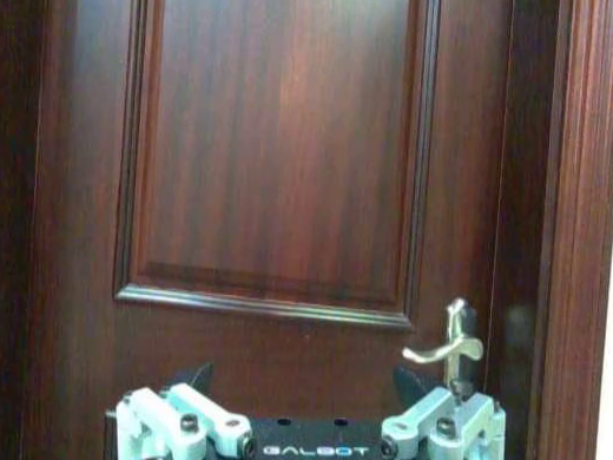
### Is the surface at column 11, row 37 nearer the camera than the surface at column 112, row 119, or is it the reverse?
The surface at column 11, row 37.

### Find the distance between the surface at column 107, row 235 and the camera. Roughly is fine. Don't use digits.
Five hundred seventeen millimetres.

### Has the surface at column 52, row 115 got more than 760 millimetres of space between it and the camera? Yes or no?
No.

